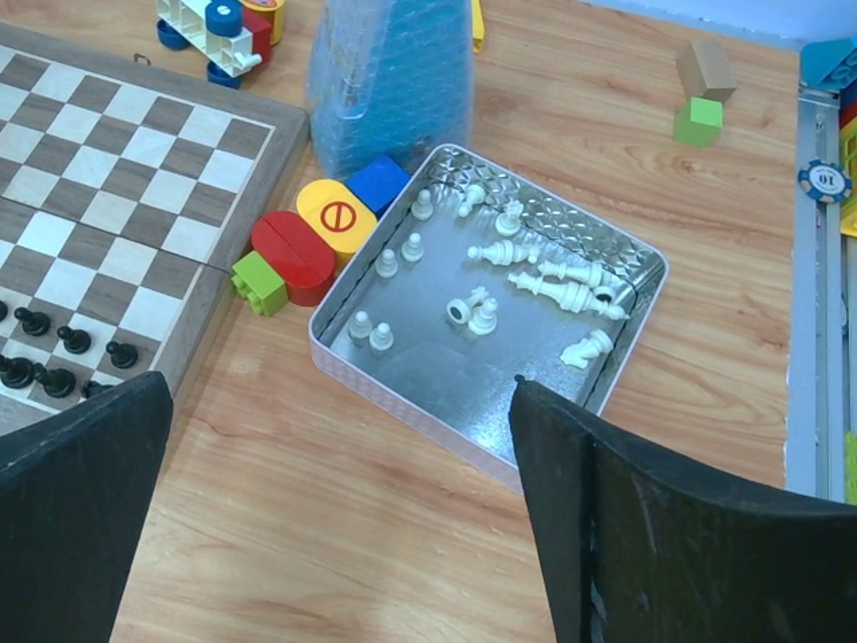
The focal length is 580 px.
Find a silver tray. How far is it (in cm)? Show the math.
Pixel: (429, 369)
Edge pixels: (371, 236), (612, 387)
Size in pixels = √((612 − 371)² + (387 − 236)²) = 284 px
True size ≈ 17.7 cm
Distance from the camera = focal length × true size / size in pixels = 580 × 17.7 / 284 = 36.1 cm
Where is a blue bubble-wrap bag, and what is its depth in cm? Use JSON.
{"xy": [388, 81], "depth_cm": 35.2}
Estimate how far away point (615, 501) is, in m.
0.09
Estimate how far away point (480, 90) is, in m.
0.47
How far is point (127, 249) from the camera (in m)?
0.38
